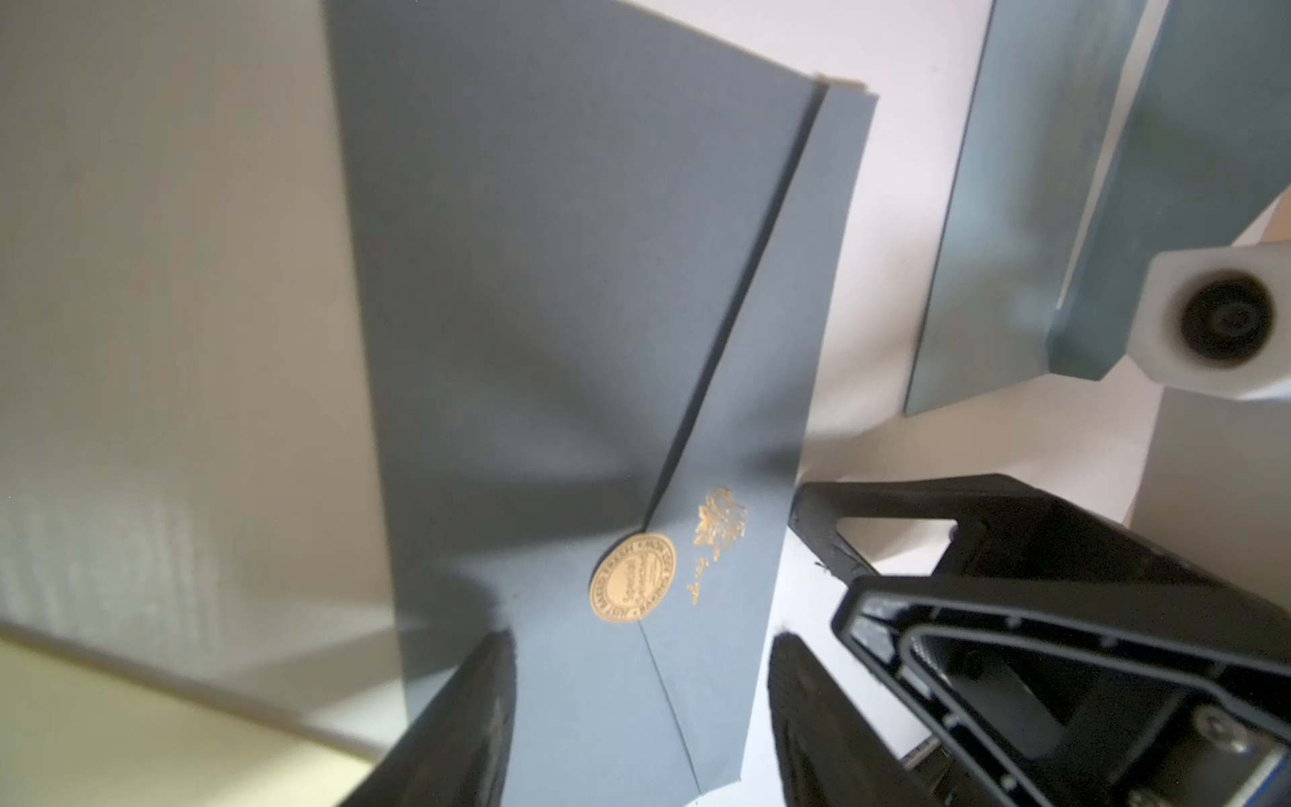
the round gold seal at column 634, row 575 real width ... 2.6 cm.
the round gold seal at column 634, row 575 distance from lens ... 11.9 cm.
